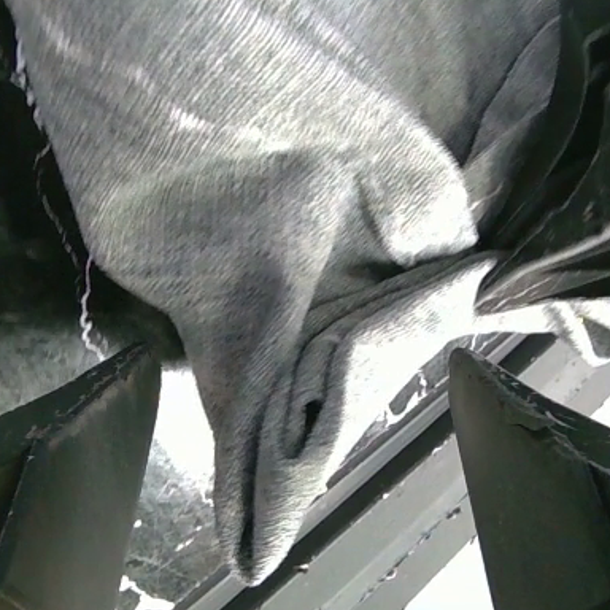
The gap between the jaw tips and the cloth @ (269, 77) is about 0.065 metres.
